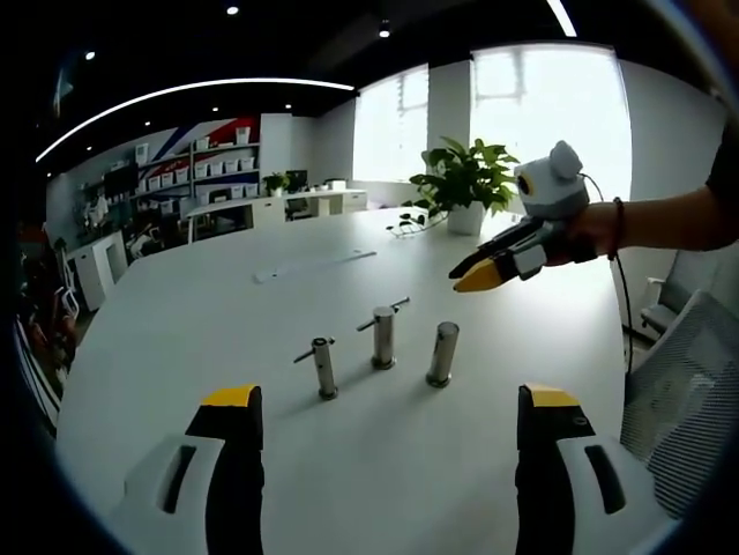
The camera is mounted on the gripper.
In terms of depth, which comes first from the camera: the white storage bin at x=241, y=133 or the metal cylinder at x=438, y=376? the metal cylinder
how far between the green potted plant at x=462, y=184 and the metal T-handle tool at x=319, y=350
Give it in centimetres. 73.9 centimeters
